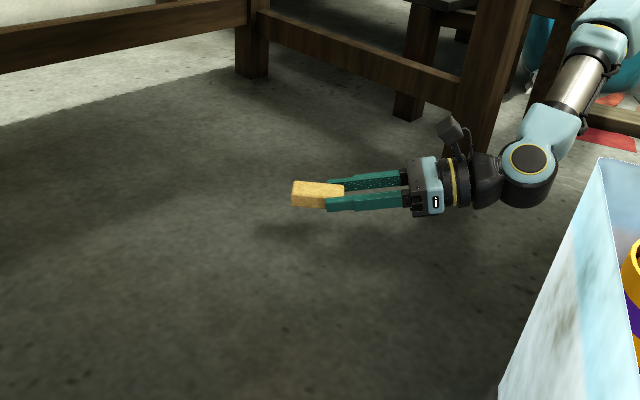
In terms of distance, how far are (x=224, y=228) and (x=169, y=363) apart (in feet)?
0.747

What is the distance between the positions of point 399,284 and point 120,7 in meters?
1.300

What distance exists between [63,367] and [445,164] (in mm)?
483

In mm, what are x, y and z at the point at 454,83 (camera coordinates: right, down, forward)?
(214, -186, 830)

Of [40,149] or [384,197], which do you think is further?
[40,149]

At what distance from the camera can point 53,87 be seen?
1.048 m

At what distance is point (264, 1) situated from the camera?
108.9 centimetres

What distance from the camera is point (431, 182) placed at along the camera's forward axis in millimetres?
648

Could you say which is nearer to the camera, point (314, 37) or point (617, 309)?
point (617, 309)

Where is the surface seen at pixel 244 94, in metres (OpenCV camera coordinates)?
(-0.159, -0.222, 1.093)

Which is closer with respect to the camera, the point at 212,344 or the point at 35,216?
the point at 212,344

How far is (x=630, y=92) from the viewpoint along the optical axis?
4.223 ft

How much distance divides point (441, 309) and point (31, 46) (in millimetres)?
717

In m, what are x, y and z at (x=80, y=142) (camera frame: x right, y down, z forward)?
(-0.403, -0.097, 0.877)

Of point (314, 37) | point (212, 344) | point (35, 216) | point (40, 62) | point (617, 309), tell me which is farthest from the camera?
point (314, 37)

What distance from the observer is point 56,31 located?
2.685ft

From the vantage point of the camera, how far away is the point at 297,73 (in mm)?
1216

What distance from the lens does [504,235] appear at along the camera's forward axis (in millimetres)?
753

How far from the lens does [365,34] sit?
1.514 meters

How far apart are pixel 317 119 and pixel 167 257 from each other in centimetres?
47.0

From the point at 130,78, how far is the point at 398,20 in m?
0.914

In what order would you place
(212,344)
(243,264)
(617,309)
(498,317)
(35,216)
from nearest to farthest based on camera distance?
(617,309) < (212,344) < (498,317) < (243,264) < (35,216)

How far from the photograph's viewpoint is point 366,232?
28.88 inches
